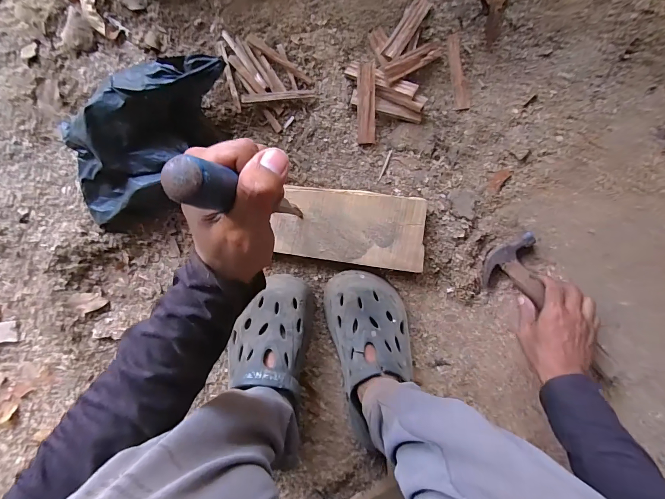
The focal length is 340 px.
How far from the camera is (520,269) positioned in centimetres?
53.7

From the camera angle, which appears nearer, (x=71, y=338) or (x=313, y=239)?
(x=313, y=239)

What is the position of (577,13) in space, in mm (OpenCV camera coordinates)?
(399, -385, 554)

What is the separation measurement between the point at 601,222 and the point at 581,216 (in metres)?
0.034

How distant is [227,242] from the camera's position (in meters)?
0.208

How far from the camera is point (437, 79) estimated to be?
1.794 ft

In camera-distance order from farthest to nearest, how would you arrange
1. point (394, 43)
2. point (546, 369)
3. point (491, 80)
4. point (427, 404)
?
point (491, 80) → point (394, 43) → point (546, 369) → point (427, 404)

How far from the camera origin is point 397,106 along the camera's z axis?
0.519 m

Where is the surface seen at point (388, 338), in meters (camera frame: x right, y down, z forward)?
(0.084, 0.133, 0.509)

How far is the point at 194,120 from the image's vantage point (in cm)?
51.3

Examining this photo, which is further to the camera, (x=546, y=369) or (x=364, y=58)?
(x=364, y=58)

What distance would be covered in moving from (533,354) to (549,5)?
0.559 meters

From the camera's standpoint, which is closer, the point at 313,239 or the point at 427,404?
the point at 427,404

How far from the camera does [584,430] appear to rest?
38.5 centimetres

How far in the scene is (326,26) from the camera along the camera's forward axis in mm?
530

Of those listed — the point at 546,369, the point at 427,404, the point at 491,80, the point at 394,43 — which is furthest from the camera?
the point at 491,80

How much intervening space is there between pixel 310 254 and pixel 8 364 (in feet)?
1.842

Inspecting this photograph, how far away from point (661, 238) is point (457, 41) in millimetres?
454

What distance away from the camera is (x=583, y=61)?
55.2 cm

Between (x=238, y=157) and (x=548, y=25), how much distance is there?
631mm

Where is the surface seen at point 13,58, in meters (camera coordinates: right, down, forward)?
(-0.504, -0.302, 0.537)

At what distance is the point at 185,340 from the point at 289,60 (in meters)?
0.462

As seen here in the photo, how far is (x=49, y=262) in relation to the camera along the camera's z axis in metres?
0.546
